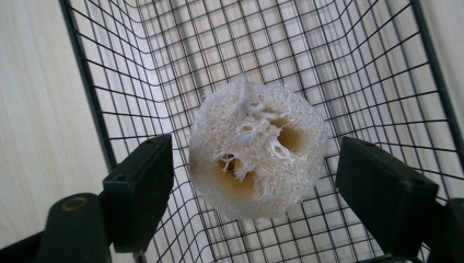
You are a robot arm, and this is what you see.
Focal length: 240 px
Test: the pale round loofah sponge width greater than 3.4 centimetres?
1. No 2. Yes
2
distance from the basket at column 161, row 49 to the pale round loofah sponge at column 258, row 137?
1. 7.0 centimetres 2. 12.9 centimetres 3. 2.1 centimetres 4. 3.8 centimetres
2
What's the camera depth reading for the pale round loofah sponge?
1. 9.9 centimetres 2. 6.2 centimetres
1
